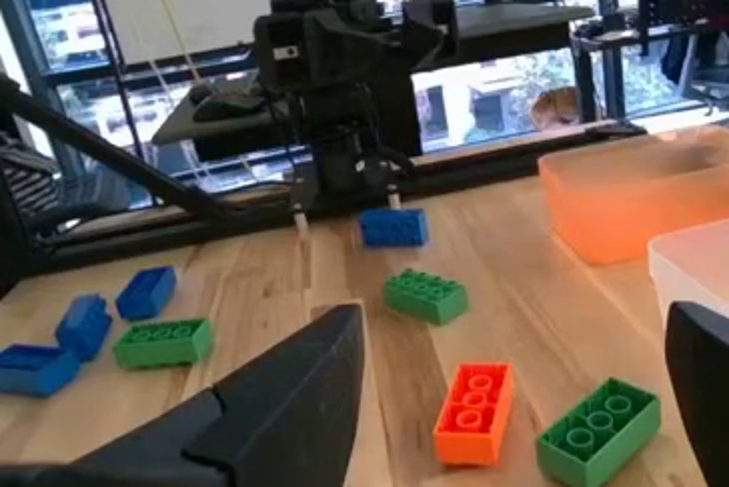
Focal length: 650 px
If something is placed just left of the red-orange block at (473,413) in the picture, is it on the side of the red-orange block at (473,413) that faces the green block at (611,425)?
no

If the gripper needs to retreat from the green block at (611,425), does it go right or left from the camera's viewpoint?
left

